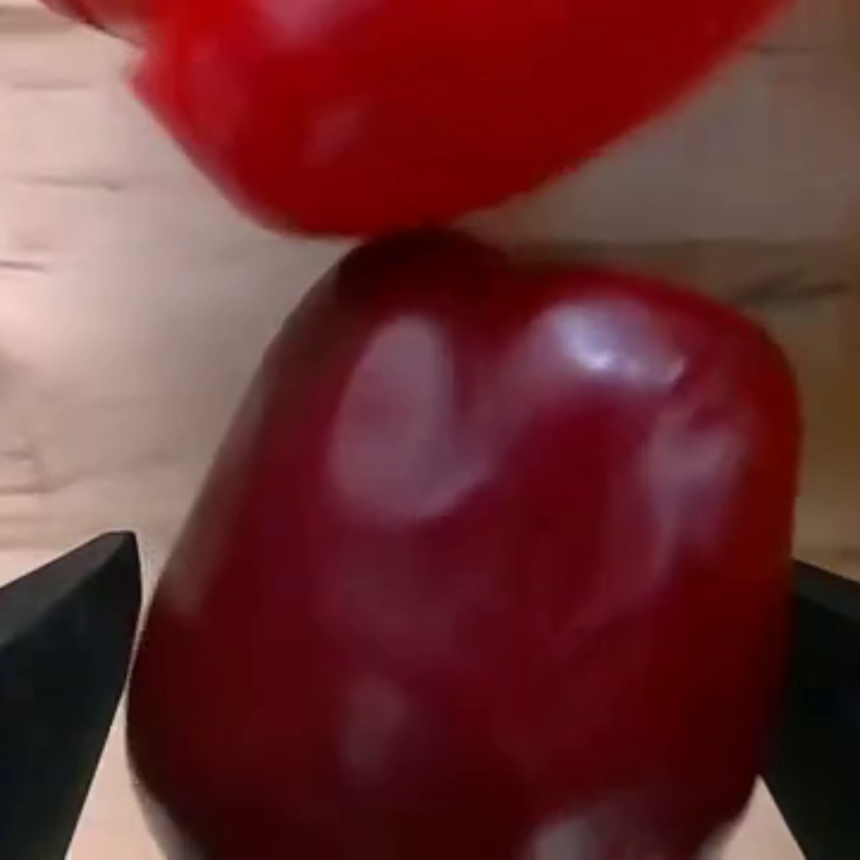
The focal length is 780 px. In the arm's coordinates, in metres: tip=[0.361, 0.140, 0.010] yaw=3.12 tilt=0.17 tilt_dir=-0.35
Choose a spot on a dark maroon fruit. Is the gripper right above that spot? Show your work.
Dark maroon fruit: pixel (471, 550)
Going straight down, the gripper lands at: (427, 564)
Offset right in the picture ~ 0.006 m
Offset up in the picture ~ 0.018 m
Picture right, in the arm's axes = (cos(yaw), sin(yaw)) = (cos(3.12), sin(3.12)) = (-1.000, 0.022)
Picture up, in the arm's axes = (-sin(yaw), cos(yaw)) = (-0.022, -1.000)
Move = offset right * picture right + offset up * picture up = 0.006 * (-1.000, 0.022) + 0.018 * (-0.022, -1.000) = (-0.006, -0.018) m
Target = tip + move = (0.361, 0.140) + (-0.006, -0.018) = (0.355, 0.122) m
Distance to move = sqrt((-0.006)**2 + (-0.018)**2) = 0.019 m
Lined up (within 0.02 m)? 0.019 < 0.02, so yes
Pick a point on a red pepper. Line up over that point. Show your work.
Red pepper: pixel (409, 96)
Going straight down, the gripper lands at: (427, 564)
Offset right in the picture ~ 0.000 m
Offset up in the picture ~ 0.058 m
Picture right, in the arm's axes = (cos(yaw), sin(yaw)) = (cos(3.12), sin(3.12)) = (-1.000, 0.022)
Picture up, in the arm's axes = (-sin(yaw), cos(yaw)) = (-0.022, -1.000)
Move = offset right * picture right + offset up * picture up = 0.000 * (-1.000, 0.022) + 0.058 * (-0.022, -1.000) = (-0.001, -0.058) m
Target = tip + move = (0.361, 0.140) + (-0.001, -0.058) = (0.360, 0.082) m
Distance to move = sqrt((-0.001)**2 + (-0.058)**2) = 0.058 m
Lined up already (within 0.02 m)? 0.058 >= 0.02, so no
